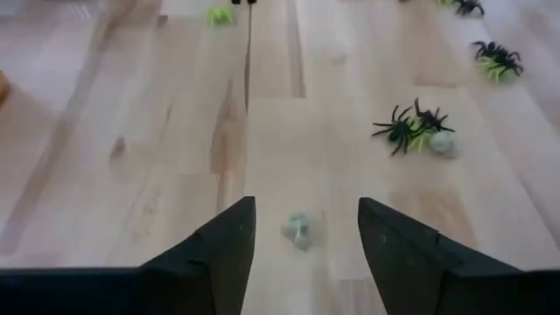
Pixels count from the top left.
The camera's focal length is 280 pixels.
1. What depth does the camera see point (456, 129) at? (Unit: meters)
Maybe 0.20m.
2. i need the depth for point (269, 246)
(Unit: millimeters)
I'd estimate 152mm.
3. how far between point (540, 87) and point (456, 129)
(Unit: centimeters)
About 9cm, straight-line.
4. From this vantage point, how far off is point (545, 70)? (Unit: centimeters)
That's 24cm.
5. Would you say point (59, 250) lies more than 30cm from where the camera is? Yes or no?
no
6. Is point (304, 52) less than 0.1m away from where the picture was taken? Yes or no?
no
